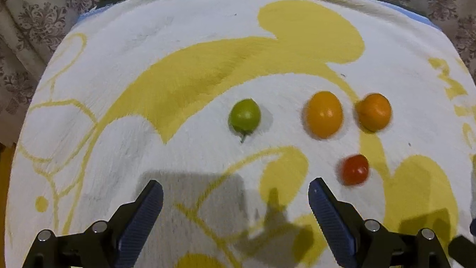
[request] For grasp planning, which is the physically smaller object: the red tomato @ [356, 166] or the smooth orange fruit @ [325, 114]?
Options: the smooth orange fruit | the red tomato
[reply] the red tomato
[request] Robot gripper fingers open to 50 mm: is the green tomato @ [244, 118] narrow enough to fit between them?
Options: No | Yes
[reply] Yes
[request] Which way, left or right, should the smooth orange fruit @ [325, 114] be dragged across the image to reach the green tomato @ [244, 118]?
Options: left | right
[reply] left
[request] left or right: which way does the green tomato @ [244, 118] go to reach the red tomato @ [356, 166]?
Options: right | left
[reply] right
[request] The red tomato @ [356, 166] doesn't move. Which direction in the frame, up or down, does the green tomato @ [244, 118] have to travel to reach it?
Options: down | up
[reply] down
